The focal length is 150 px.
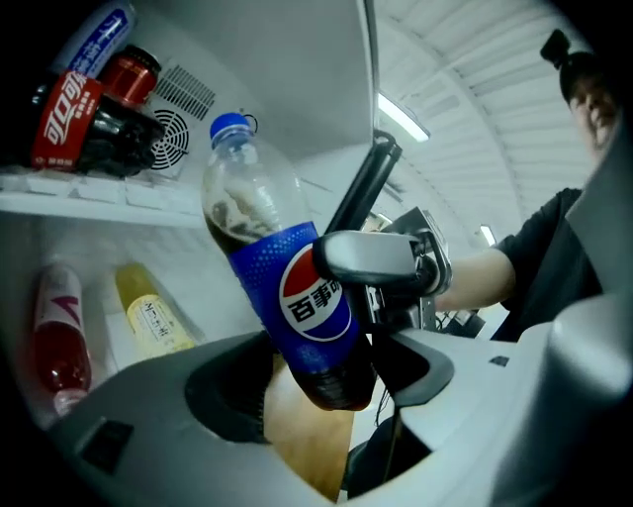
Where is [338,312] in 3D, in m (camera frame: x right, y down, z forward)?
(0.010, 0.029, 0.070)

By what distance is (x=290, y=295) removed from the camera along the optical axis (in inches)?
2.49

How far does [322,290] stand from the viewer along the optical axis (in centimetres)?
6.6

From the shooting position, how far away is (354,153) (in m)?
0.220

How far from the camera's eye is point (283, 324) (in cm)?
6.5

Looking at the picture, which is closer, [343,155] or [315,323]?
[315,323]

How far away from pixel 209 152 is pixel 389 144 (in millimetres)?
304

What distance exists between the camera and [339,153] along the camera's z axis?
0.737ft

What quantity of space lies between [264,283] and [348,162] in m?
0.240

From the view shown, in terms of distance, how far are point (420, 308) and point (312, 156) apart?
27.0cm

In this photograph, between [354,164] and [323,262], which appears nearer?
[323,262]

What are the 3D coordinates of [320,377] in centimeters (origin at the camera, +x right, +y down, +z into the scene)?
(0.1, 6.6, 6.5)

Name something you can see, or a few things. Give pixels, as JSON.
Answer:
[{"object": "yellow bottle", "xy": [148, 318]}, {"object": "red bottle", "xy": [55, 341]}]

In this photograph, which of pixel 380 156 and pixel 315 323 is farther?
pixel 380 156

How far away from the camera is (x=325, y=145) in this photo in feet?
0.735

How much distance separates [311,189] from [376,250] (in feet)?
0.638

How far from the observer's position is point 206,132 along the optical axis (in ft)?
0.521

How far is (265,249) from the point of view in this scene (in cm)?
6.1
